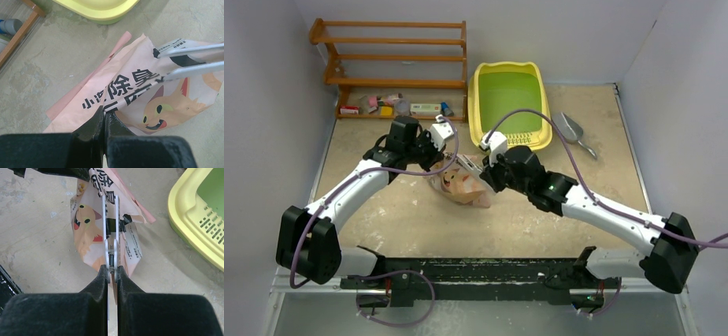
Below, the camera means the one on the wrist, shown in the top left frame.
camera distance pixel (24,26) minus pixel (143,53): 12.1 cm
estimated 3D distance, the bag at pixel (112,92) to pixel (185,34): 24.1 cm
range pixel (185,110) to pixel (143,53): 8.9 cm
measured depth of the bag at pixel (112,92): 12.7 cm
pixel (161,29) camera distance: 28.2 cm
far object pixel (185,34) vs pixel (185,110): pixel (185,34)
